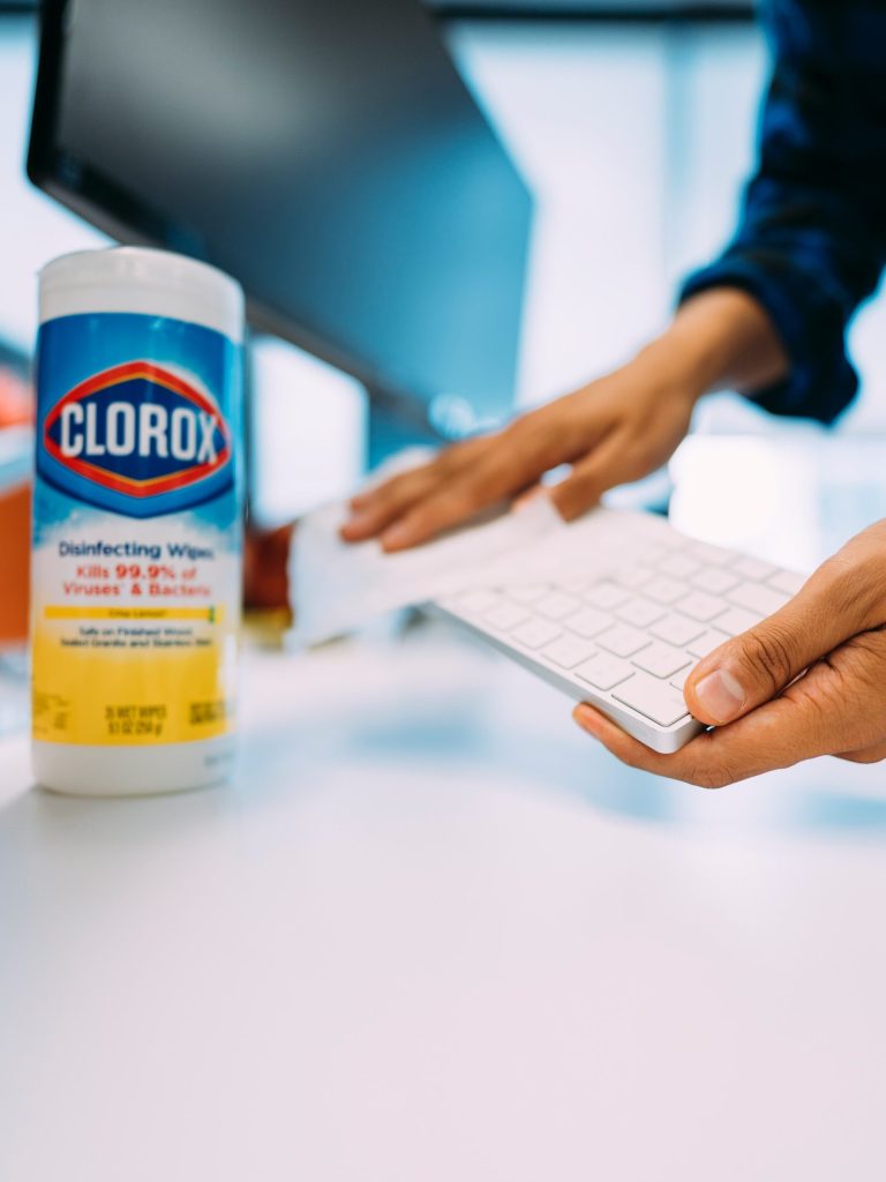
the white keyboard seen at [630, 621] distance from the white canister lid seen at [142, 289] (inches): 8.3
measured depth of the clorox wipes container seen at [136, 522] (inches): 12.8
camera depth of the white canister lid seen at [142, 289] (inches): 12.7
